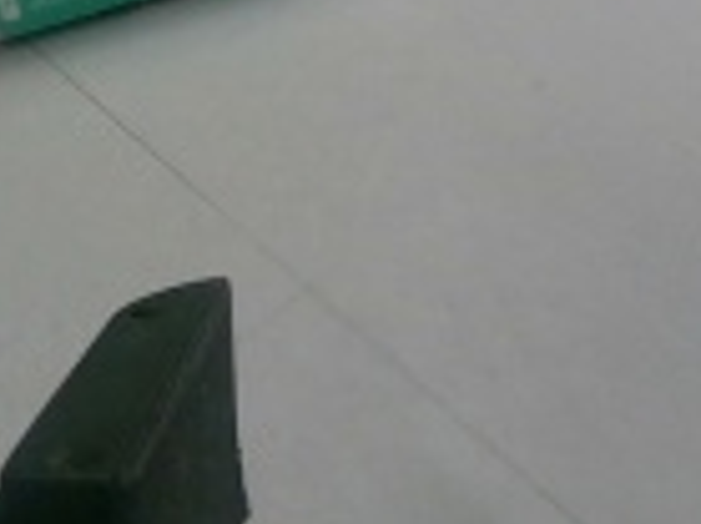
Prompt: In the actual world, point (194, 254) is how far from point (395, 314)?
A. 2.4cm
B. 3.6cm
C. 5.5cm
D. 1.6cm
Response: B. 3.6cm

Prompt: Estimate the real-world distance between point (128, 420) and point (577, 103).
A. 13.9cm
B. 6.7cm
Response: A. 13.9cm

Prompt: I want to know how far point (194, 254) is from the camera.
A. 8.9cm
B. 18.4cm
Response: B. 18.4cm

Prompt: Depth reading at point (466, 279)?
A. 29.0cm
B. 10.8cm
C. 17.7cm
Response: C. 17.7cm

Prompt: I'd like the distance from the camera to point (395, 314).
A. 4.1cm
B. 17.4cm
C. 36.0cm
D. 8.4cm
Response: B. 17.4cm

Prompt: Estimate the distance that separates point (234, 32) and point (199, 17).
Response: 0.9cm

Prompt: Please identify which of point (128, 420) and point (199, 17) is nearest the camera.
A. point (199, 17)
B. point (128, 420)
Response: B. point (128, 420)

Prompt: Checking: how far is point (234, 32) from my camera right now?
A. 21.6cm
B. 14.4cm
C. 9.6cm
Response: A. 21.6cm

